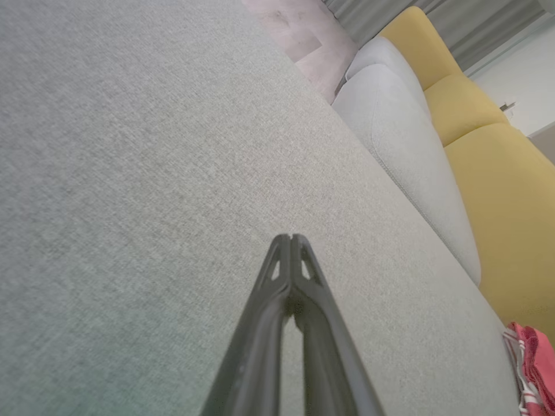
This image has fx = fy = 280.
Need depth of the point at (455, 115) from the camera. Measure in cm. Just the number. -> 167.5
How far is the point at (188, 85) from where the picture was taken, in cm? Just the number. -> 20.4
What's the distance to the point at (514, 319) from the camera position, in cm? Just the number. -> 68.0
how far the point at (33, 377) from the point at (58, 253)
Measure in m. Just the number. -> 0.046
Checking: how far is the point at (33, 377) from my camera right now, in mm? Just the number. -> 96
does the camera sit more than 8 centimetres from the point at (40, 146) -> yes
